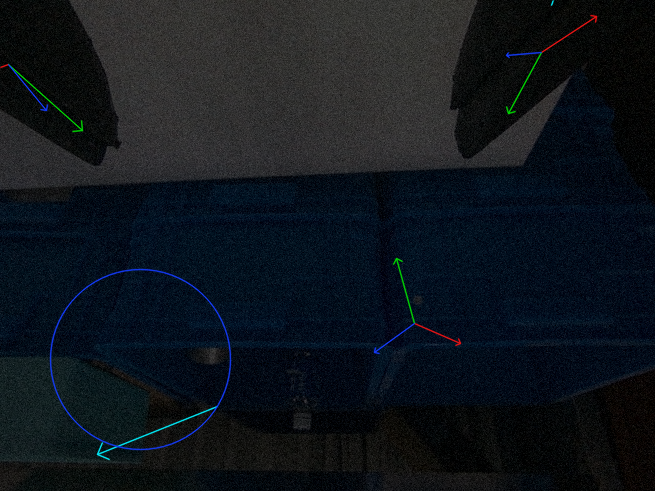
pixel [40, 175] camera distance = 52.0 centimeters.
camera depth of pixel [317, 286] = 45.4 centimeters.
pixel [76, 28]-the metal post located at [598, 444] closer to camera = Pixel [76, 28].
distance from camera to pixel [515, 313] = 40.5 centimeters.
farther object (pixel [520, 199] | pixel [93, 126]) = Pixel [520, 199].
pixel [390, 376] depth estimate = 53.6 centimeters.
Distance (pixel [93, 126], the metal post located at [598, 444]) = 82.7 centimeters.
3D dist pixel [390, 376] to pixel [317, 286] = 17.9 centimeters.
